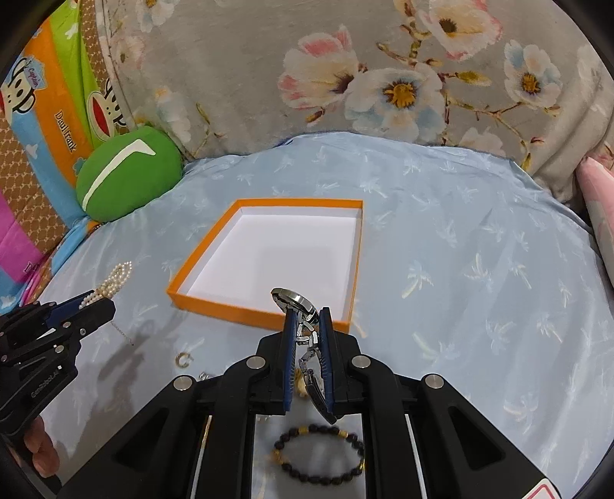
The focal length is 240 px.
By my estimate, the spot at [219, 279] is 11 inches from the camera.
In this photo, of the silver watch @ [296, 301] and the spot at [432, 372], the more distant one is the spot at [432, 372].
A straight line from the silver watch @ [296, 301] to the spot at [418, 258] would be 8 inches long.
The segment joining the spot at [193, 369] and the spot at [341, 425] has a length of 6 inches.
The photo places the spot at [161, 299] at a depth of 11 inches.
